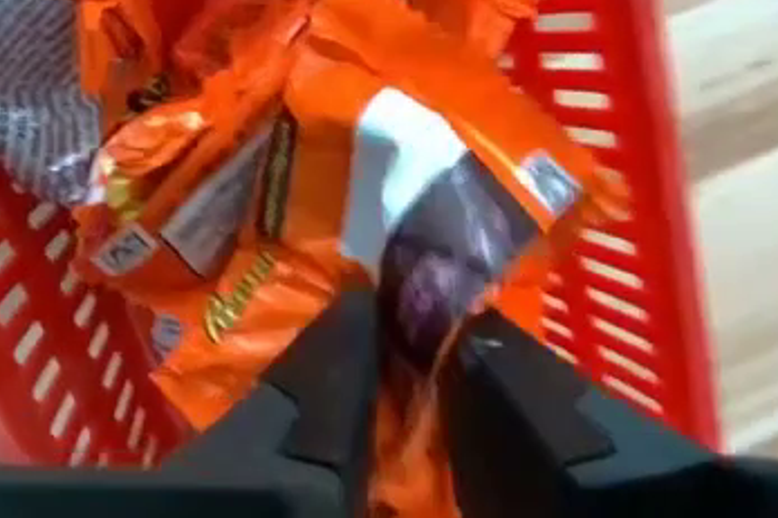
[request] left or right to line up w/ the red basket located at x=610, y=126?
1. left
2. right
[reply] 2
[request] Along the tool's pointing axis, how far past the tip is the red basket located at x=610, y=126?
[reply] 0.7 in
